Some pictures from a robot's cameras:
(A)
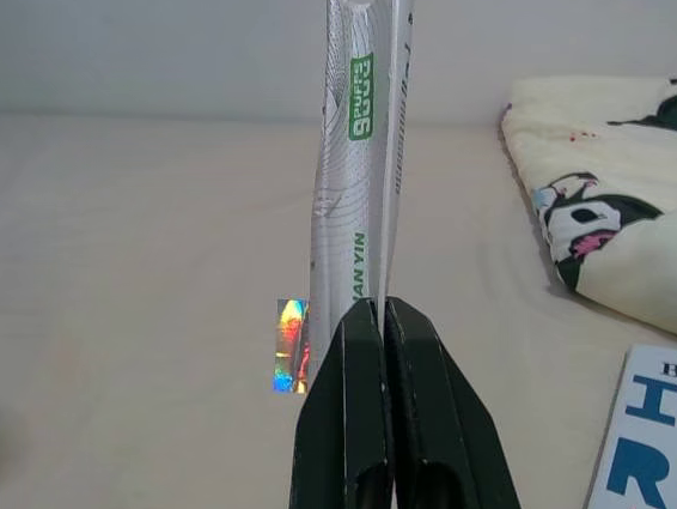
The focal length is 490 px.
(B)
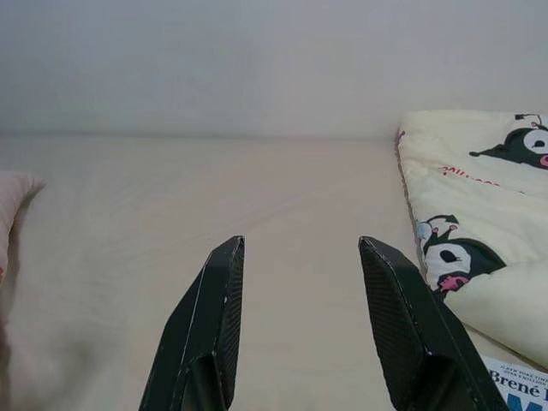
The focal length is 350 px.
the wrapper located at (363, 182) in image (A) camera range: 13.6 centimetres
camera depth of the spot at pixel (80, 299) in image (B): 52.9 centimetres
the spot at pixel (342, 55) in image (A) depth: 14.8 centimetres
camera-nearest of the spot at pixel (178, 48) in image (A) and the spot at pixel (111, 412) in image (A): the spot at pixel (111, 412) in image (A)
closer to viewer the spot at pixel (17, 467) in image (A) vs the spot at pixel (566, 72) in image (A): the spot at pixel (17, 467) in image (A)
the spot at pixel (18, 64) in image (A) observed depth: 91.7 centimetres
